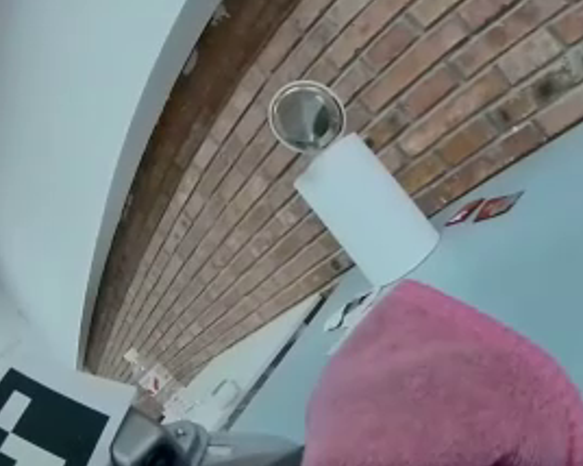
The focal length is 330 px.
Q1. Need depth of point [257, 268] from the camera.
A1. About 1.019 m

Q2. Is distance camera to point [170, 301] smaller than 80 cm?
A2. Nope

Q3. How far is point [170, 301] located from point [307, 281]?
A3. About 0.776 m

